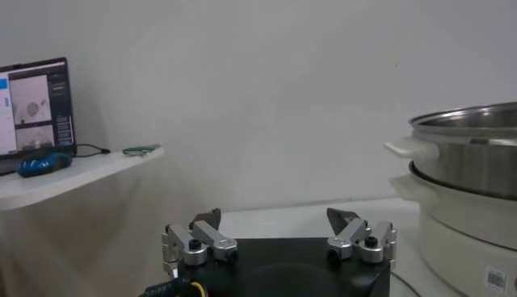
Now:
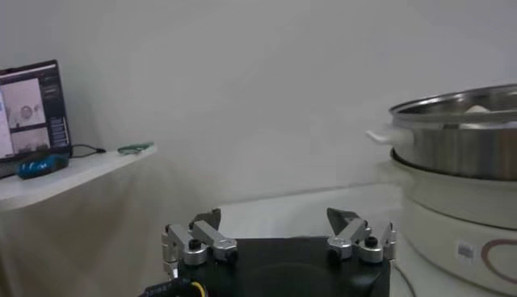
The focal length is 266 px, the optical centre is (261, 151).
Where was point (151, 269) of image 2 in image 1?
[150, 275]
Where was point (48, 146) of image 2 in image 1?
[52, 144]
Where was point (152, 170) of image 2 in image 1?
[156, 173]
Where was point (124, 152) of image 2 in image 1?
[130, 154]
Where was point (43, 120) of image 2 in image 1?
[48, 118]
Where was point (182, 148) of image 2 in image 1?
[188, 151]
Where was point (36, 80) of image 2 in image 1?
[45, 77]
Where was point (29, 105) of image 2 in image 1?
[36, 101]
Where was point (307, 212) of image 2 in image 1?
[315, 224]
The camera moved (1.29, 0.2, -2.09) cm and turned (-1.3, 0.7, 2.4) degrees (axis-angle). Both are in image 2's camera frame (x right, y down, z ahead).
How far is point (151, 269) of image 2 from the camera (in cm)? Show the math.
Same point in image 1: (150, 275)
Lens distortion: small
Without the rotation = (150, 275) rotated by (1.3, -0.7, -2.4) degrees = (152, 273)
Disparity in y = 273 - 269 = 4 px, too small to triangulate
Depth by eye ≈ 83.4 cm
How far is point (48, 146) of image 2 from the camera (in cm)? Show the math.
Same point in image 1: (52, 144)
Lens distortion: small
Without the rotation = (52, 144) rotated by (1.3, -0.7, -2.4) degrees = (46, 147)
Disparity in x = 46 - 48 = -2 px, too small to triangulate
Depth by eye ≈ 67.8 cm
